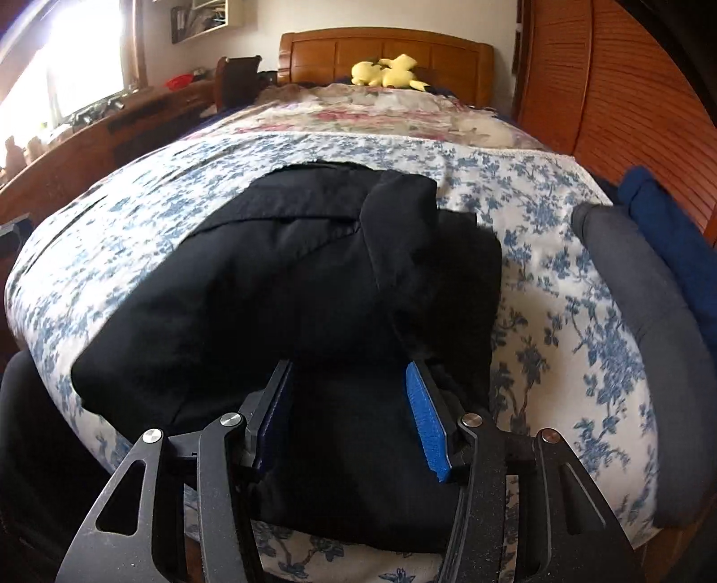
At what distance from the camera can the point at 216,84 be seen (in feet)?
3.16

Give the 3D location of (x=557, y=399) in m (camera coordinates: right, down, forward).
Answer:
(0.144, 0.072, 0.143)

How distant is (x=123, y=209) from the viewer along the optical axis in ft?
1.30

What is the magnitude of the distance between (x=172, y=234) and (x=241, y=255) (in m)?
0.27

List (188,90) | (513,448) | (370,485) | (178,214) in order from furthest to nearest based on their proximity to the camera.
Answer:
(188,90)
(178,214)
(370,485)
(513,448)

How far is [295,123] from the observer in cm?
76.6

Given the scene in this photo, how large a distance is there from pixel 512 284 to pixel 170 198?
53.6 cm

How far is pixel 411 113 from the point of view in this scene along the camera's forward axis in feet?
3.16

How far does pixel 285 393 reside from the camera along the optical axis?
95mm

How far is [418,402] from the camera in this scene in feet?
0.31

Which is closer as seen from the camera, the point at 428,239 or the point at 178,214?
the point at 428,239

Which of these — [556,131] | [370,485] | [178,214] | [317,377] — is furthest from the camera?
[556,131]

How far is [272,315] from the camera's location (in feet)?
0.39

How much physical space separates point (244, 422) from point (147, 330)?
0.07 meters

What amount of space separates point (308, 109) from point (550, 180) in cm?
102.3

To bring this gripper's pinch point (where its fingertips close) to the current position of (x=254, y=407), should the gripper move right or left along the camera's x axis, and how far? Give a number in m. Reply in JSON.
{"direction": "left", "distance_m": 0.032}

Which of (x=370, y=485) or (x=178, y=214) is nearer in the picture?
(x=370, y=485)

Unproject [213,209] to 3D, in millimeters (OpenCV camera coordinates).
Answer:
(-204, -129, 357)

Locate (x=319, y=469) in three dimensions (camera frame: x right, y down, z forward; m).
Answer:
(-0.013, 0.068, 0.093)

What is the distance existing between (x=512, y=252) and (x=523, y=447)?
0.28m

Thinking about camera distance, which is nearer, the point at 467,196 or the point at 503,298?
the point at 503,298

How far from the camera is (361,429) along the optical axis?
4.08 inches

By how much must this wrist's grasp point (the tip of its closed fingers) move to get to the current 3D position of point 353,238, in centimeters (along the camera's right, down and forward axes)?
(0.0, -6.6, 0.9)

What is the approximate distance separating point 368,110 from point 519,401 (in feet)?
3.98

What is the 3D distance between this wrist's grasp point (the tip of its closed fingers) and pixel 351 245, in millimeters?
62

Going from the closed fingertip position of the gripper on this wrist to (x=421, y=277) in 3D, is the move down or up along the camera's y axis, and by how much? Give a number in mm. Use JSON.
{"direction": "up", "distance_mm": 46}

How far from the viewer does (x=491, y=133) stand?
657 millimetres
